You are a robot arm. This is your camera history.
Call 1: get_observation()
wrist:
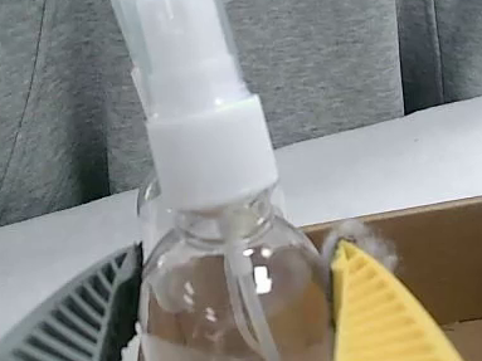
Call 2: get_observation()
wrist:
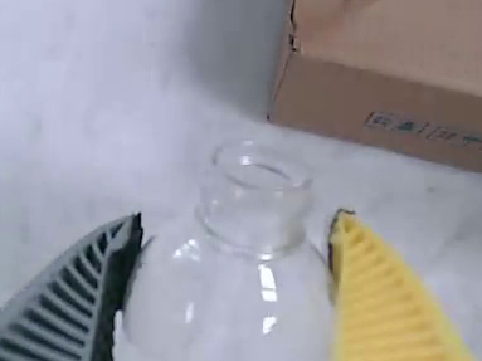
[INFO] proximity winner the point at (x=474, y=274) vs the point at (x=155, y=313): the point at (x=155, y=313)
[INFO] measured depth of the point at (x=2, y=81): 8.6 inches
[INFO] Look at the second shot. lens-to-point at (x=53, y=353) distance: 3.5 inches
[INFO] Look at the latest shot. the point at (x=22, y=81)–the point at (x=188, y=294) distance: 5.6 inches
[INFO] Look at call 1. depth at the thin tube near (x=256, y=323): 4.5 inches
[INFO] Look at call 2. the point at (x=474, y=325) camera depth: 7.7 inches
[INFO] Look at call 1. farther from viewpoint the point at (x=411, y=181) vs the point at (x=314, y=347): the point at (x=411, y=181)
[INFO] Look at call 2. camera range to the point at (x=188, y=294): 4.5 inches
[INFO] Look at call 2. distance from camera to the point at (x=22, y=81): 8.6 inches
